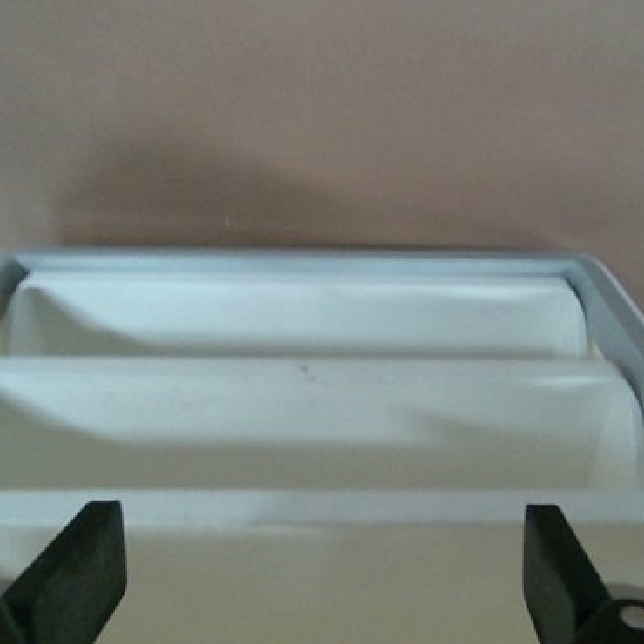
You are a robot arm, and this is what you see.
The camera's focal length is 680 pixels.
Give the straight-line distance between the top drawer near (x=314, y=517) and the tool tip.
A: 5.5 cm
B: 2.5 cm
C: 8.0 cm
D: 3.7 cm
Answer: B
